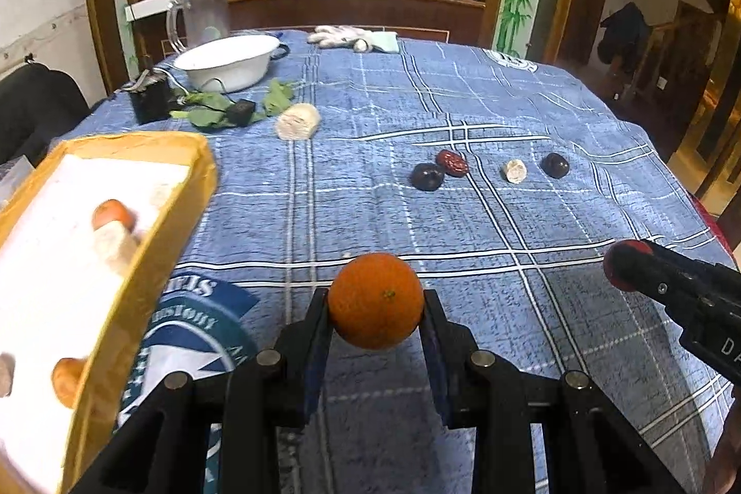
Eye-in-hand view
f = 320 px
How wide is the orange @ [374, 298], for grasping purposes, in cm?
3.3 cm.
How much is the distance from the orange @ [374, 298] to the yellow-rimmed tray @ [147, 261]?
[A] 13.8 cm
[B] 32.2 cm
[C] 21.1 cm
A
